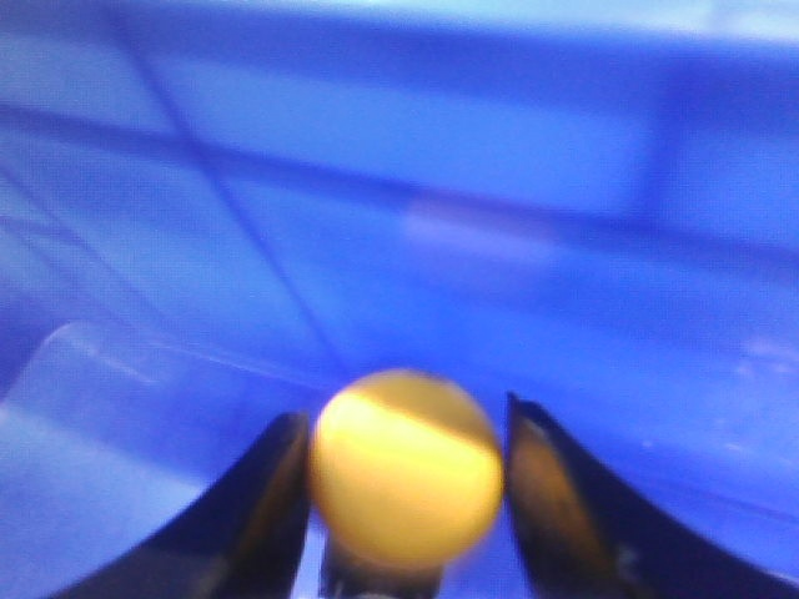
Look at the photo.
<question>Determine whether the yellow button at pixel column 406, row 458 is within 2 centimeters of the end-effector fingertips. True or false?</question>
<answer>true</answer>
